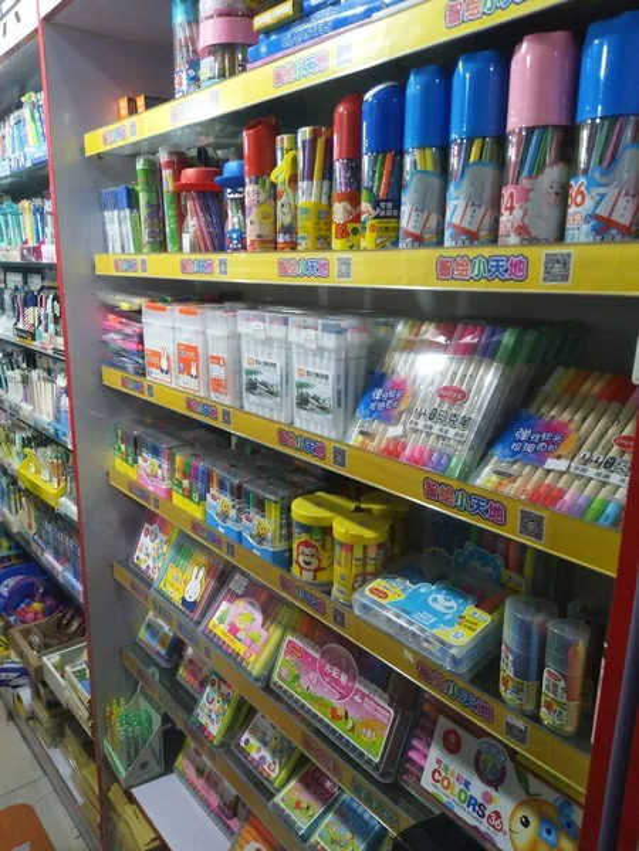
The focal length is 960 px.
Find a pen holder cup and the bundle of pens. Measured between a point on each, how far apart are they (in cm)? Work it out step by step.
Pen holder cup: at (148, 752), depth ≈ 153.1 cm
Bundle of pens: at (452, 390), depth ≈ 92.5 cm
Gap in the image plane ≈ 68.7 cm
Depth gap = 153.1 - 92.5 = 60.6 cm
Total distance = √(gap in the image plane² + depth gap²) = √(68.7² + 60.6²) = 91.6 cm
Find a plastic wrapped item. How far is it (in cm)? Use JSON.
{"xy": [345, 694], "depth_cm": 111.3}
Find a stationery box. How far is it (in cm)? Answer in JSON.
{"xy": [436, 612], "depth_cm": 96.3}
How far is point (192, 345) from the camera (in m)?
1.209
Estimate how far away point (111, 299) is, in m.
1.404
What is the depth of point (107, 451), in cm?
151.0
